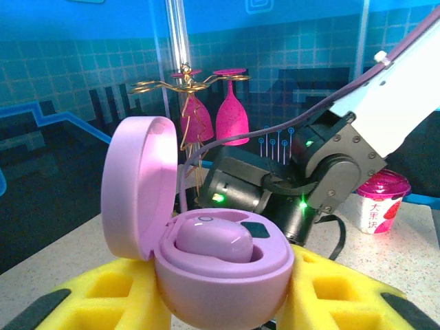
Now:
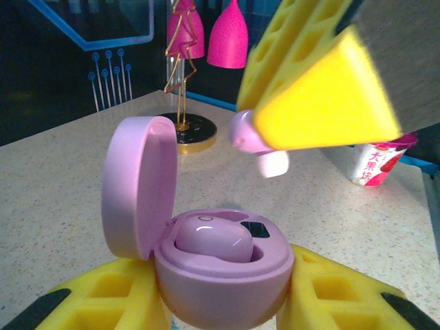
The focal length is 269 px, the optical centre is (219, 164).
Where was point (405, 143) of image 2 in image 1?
[399, 192]
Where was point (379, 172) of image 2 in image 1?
[384, 219]
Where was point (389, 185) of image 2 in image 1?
[399, 230]
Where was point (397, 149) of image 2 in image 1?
[393, 198]
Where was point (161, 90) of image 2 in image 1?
[182, 164]
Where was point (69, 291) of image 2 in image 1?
on the gripper
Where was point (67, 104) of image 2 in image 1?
hidden
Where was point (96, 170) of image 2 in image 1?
hidden
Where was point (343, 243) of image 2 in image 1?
hidden
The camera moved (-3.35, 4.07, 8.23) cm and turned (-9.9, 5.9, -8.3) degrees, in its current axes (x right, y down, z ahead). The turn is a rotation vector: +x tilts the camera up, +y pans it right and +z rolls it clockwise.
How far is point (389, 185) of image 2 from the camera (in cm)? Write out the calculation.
Match in image 1: (399, 230)
Lens distortion: small
Corrected for the turn = (399, 230) rotated by (9.9, -5.9, 8.3) degrees = (349, 201)
Shift in x = 349 - 389 = -40 px
Pixels from centre = 349 - 219 = 130 px
Depth = (focal length * move right - pixels from centre * move ahead) / shift = (269 * (-3.35) - 130 * 8.23) / (-40) = (-901.15 - 1069.9) / (-40) = -1971.05 / (-40) = 49.3 cm
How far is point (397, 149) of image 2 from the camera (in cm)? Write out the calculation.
Match in image 1: (393, 198)
Lens distortion: small
Corrected for the turn = (393, 198) rotated by (9.9, -5.9, 8.3) degrees = (351, 172)
Shift in x = 351 - 397 = -46 px
Pixels from centre = 351 - 219 = 132 px
Depth = (focal length * move right - pixels from centre * move ahead) / shift = (269 * (-3.35) - 132 * 8.23) / (-46) = (-901.15 - 1086.36) / (-46) = -1987.51 / (-46) = 43.2 cm
